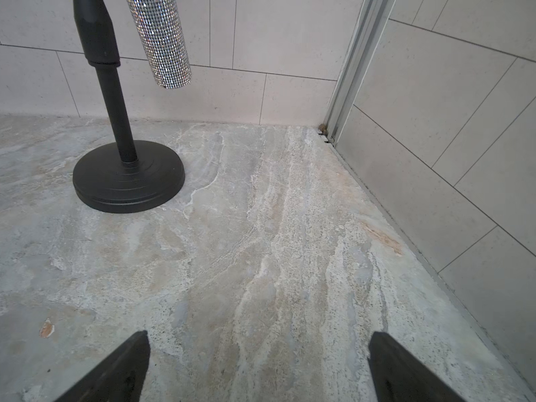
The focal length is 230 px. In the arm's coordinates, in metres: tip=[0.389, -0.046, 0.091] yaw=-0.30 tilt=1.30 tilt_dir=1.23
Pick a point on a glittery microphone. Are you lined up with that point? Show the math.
Glittery microphone: pixel (156, 17)
Spot straight below the gripper: (239, 396)
Offset right in the picture: about -0.094 m
Offset up in the picture: about 0.214 m
Picture right, in the arm's axes = (cos(yaw), sin(yaw)) = (cos(-0.30), sin(-0.30)) = (0.955, -0.296)
Picture up, in the arm's axes = (-sin(yaw), cos(yaw)) = (0.296, 0.955)
Move = offset right * picture right + offset up * picture up = -0.094 * (0.955, -0.296) + 0.214 * (0.296, 0.955) = (-0.026, 0.232) m
Target = tip + move = (0.389, -0.046) + (-0.026, 0.232) = (0.363, 0.186) m
Length of the move = sqrt((-0.026)^2 + 0.232^2) = 0.233 m
Lined up (within 0.02 m)? 0.233 >= 0.02, so no
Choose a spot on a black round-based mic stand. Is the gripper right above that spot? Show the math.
Black round-based mic stand: pixel (129, 175)
Spot straight below the gripper: (239, 396)
Offset right in the picture: about -0.131 m
Offset up in the picture: about 0.175 m
Picture right, in the arm's axes = (cos(yaw), sin(yaw)) = (cos(-0.30), sin(-0.30)) = (0.955, -0.296)
Picture up, in the arm's axes = (-sin(yaw), cos(yaw)) = (0.296, 0.955)
Move = offset right * picture right + offset up * picture up = -0.131 * (0.955, -0.296) + 0.175 * (0.296, 0.955) = (-0.073, 0.206) m
Target = tip + move = (0.389, -0.046) + (-0.073, 0.206) = (0.316, 0.160) m
Length of the move = sqrt((-0.073)^2 + 0.206^2) = 0.219 m
Lined up (within 0.02 m)? 0.219 >= 0.02, so no
